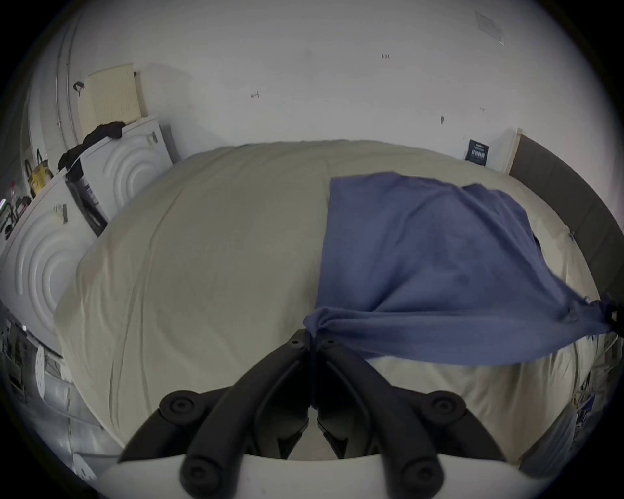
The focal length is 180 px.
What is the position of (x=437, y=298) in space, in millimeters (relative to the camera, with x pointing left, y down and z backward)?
(-149, 57, -182)

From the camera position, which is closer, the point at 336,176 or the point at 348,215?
the point at 348,215

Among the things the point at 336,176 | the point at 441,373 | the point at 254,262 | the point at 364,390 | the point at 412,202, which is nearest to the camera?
the point at 364,390

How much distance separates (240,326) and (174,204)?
0.450 meters

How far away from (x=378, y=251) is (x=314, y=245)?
10.0 cm

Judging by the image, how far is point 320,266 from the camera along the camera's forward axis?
0.266m

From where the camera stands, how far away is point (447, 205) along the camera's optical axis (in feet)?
0.963

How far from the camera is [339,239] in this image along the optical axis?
28.9 cm

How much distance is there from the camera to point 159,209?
1.400ft

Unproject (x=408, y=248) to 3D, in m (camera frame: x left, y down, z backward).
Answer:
(-0.141, -0.003, -0.248)

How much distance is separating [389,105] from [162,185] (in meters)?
1.094

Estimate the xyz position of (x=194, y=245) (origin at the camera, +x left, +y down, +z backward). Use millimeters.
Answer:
(230, -10, -313)

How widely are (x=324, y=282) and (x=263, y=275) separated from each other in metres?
0.091

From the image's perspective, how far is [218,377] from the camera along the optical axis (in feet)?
0.535

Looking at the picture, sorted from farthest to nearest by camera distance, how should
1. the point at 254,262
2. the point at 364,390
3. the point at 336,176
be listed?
1. the point at 336,176
2. the point at 254,262
3. the point at 364,390

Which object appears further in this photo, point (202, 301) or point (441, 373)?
point (202, 301)

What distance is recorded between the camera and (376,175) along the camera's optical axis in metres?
0.419

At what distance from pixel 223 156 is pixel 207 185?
310mm

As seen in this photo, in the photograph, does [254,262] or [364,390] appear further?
[254,262]

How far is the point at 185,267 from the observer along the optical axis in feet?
0.905

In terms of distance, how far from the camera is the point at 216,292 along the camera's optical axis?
0.798 ft

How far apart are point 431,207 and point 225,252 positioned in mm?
381

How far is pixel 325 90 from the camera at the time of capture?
676 millimetres
